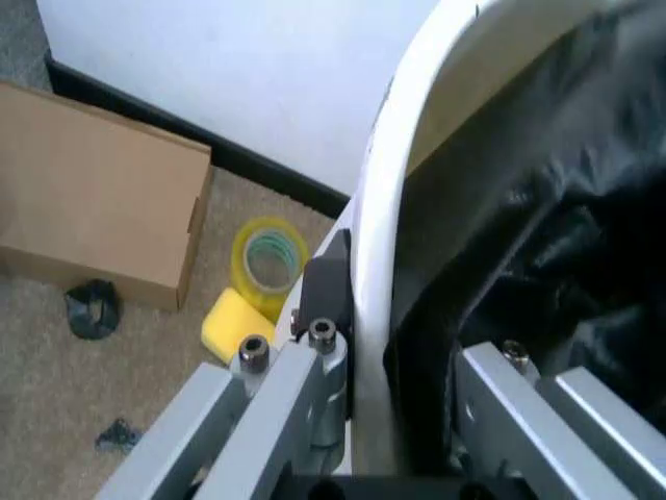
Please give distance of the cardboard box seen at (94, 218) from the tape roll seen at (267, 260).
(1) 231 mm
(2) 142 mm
(1) 231 mm

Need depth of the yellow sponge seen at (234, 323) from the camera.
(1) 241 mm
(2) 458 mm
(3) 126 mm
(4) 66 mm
(2) 458 mm

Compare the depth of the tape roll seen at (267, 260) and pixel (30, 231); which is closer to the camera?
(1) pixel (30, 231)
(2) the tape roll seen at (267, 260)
(1) pixel (30, 231)

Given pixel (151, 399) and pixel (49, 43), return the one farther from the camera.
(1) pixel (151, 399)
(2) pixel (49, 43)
(2) pixel (49, 43)

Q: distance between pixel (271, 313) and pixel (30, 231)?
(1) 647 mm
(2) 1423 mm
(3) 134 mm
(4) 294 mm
(4) 294 mm

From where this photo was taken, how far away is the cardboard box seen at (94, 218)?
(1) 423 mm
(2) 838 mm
(1) 423 mm

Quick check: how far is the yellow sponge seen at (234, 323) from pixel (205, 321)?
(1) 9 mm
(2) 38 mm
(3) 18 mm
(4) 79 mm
(2) 38 mm

